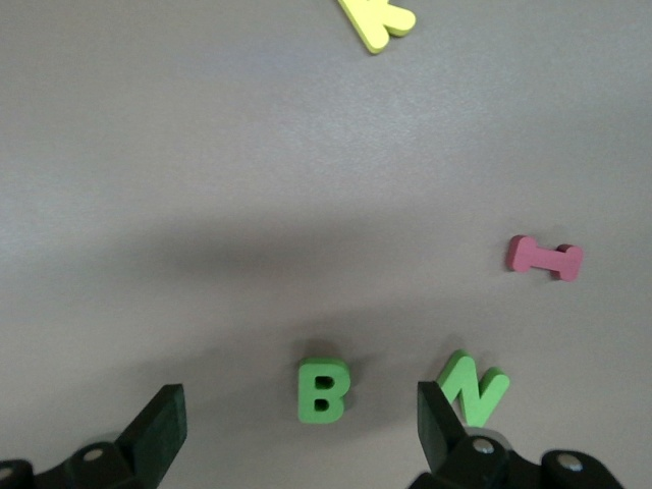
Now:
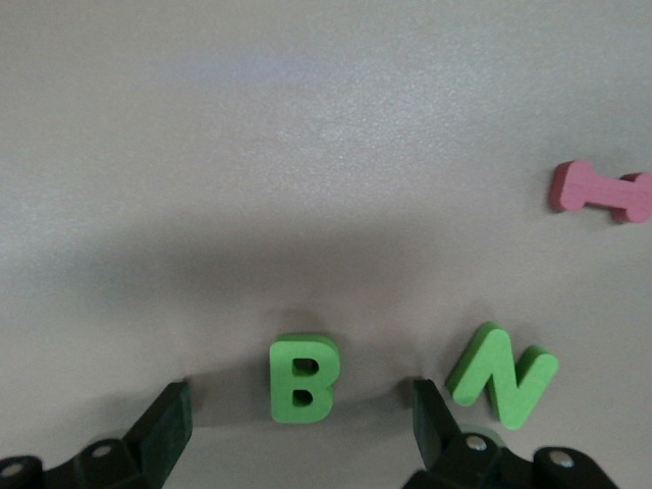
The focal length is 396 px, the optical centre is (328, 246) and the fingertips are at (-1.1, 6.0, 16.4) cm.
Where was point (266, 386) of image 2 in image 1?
[294, 395]
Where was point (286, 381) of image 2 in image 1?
[310, 392]
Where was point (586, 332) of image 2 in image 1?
[531, 358]
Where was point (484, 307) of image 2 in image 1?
[457, 338]
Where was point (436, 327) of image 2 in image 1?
[421, 353]
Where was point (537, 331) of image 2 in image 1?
[496, 357]
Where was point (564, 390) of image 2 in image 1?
[515, 401]
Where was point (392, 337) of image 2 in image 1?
[389, 359]
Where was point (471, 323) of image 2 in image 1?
[447, 350]
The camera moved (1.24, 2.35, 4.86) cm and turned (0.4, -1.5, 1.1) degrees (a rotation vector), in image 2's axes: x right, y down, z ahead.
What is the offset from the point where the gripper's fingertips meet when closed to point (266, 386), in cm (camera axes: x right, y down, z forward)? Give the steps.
In image 1: (294, 395)
Lens distortion: small
Corrected for the turn = (294, 395) rotated by (-0.4, 1.5, -1.1) degrees = (307, 398)
Parallax in x = 307 - 266 = 41 px
Pixels from centre = 307 - 328 = -21 px
Depth = (focal length * move right - pixels from centre * move ahead) / parallax = (396 * 1.24 - (-21) * 4.86) / 41 = (491.04 - (-102.06)) / 41 = 593.1 / 41 = 14.5 cm
Right of the camera = (x - centre x) * depth / focal length = (266 - 328) * 14.5 / 396 = -2.3 cm
Down from the camera = (y - centre y) * depth / focal length = (386 - 246) * 14.5 / 396 = 5.1 cm
From the fingertips = (right, down, depth) - fingertips = (-2.3, 5.1, 14.5) - (-1.1, 6.0, 16.4) = (-1.2, -0.9, -1.9) cm
Between the fingers? maybe
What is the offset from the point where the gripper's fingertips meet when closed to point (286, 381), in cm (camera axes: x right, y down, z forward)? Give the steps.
In image 1: (310, 392)
Lens distortion: small
Corrected for the turn = (310, 392) rotated by (-0.4, 1.5, -1.1) degrees = (323, 395)
Parallax in x = 323 - 286 = 37 px
Pixels from centre = 323 - 328 = -5 px
Depth = (focal length * move right - pixels from centre * move ahead) / parallax = (396 * 1.24 - (-5) * 4.86) / 37 = (491.04 - (-24.3)) / 37 = 515.34 / 37 = 13.9 cm
Right of the camera = (x - centre x) * depth / focal length = (286 - 328) * 13.9 / 396 = -1.5 cm
Down from the camera = (y - centre y) * depth / focal length = (381 - 246) * 13.9 / 396 = 4.7 cm
From the fingertips = (right, down, depth) - fingertips = (-1.5, 4.7, 13.9) - (-1.1, 6.0, 16.4) = (-0.4, -1.3, -2.5) cm
Between the fingers? maybe
